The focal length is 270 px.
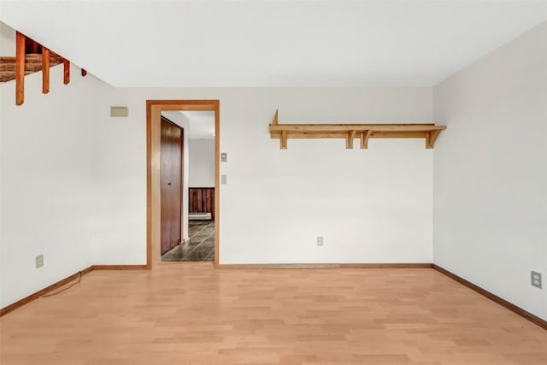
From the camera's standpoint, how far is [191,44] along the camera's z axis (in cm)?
228

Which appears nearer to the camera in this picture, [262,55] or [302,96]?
[262,55]

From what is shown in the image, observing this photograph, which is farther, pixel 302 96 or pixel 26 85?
pixel 302 96

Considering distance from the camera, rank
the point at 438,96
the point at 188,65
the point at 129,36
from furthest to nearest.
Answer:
the point at 438,96, the point at 188,65, the point at 129,36

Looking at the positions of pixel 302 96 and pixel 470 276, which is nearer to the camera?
pixel 470 276

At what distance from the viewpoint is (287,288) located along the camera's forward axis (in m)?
2.71

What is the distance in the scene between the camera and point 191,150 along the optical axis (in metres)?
7.97

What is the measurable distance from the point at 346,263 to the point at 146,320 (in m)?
2.30

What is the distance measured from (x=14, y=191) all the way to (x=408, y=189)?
4.09 metres

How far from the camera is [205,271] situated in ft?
10.7

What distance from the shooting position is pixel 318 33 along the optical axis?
209 centimetres

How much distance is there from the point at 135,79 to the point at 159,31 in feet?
4.04

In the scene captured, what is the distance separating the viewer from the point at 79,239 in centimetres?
310

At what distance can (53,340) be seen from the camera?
1.84 m

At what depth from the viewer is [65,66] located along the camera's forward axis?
2557 mm

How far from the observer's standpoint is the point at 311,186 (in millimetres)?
3375

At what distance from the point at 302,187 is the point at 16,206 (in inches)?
111

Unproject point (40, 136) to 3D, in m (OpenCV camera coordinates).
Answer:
(-2.24, -0.44, 2.56)

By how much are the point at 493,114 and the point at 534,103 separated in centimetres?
38

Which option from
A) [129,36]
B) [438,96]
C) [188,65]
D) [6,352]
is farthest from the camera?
[438,96]

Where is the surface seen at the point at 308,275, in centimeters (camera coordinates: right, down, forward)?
(40, 108, 309)

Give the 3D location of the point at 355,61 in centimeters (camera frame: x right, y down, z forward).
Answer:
(80, -118, 259)

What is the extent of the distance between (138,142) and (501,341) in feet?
12.9
